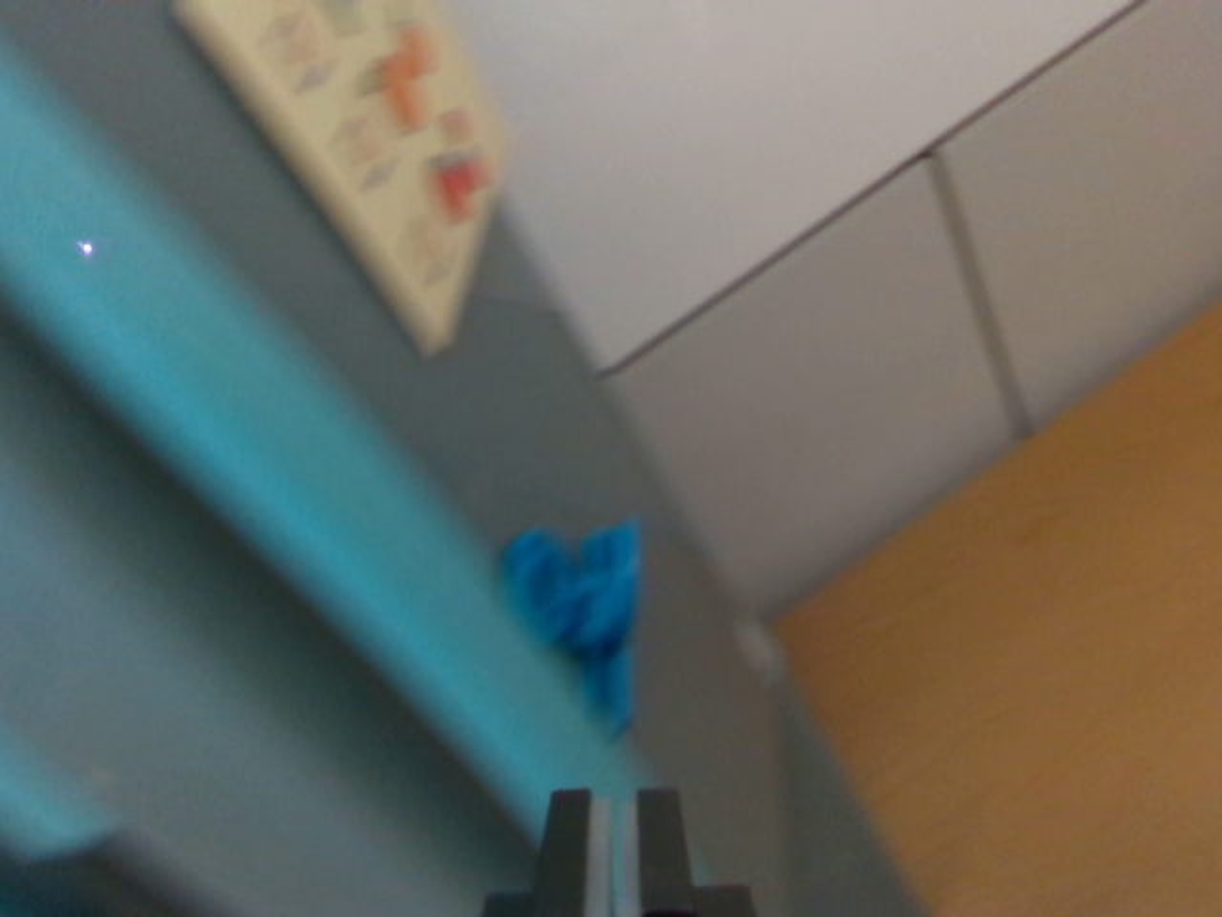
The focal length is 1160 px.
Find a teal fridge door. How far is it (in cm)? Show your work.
Pixel: (287, 476)
Edges: (220, 511), (340, 393)
Size in the image = sqrt((340 - 220)^2 + (511 - 393)^2) = 168 px
Real size: about 2.3 cm
Distance from the camera = focal length * real size / size in the image = 1160 * 2.3 / 168 = 15.9 cm
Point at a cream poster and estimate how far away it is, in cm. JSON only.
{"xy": [373, 134], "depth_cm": 24.0}
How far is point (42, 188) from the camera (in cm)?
13.9
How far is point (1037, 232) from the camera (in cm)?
62.1
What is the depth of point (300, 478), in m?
0.163
